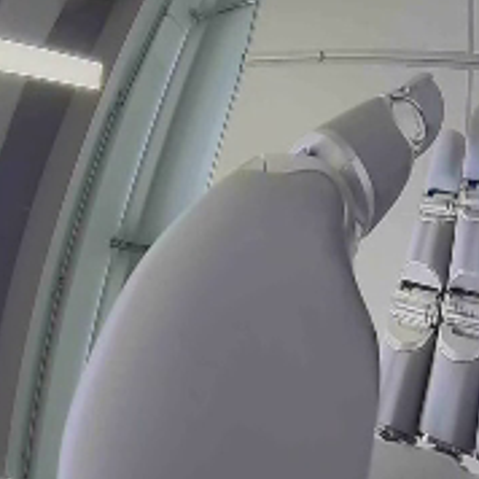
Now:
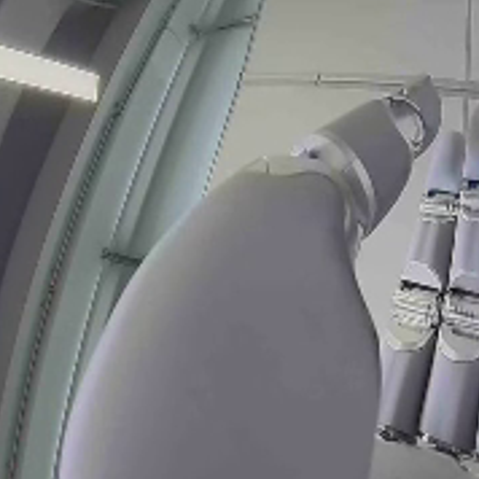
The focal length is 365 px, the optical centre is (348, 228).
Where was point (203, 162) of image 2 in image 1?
[208, 146]
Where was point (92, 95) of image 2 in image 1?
[96, 84]
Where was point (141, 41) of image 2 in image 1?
[142, 29]
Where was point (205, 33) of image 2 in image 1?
[206, 17]
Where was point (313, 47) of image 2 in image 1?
[316, 24]
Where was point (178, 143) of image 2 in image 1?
[183, 128]
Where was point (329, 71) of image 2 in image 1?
[333, 47]
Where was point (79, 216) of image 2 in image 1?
[86, 206]
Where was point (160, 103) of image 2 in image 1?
[163, 90]
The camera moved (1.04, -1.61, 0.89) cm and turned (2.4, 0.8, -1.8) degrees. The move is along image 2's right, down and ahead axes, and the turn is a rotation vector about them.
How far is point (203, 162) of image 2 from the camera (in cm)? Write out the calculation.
In image 1: (208, 146)
Lens distortion: too large to triangulate
Depth ≈ 159.5 cm
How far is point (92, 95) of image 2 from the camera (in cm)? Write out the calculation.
In image 1: (96, 84)
Lens distortion: too large to triangulate
Depth ≈ 122.3 cm
